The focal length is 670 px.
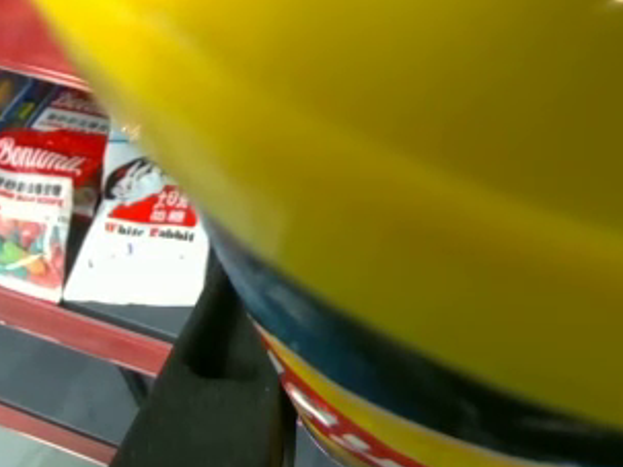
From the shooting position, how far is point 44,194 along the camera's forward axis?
667 mm

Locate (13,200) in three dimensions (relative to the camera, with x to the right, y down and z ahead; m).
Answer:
(-0.288, -0.032, 0.674)

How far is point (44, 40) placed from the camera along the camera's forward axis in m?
0.272

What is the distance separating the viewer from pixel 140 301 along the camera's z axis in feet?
2.079

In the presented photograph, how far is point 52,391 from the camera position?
3.389ft

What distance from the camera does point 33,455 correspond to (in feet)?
3.591

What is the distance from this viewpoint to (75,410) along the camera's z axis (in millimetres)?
1016

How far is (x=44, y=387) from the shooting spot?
1.038 m

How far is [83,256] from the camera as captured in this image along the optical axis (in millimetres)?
651

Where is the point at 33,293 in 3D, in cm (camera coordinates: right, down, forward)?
(-26.0, 5.6, 65.5)

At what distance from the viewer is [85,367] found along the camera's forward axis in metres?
1.038

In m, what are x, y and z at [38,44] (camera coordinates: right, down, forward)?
(-0.109, -0.076, 0.273)
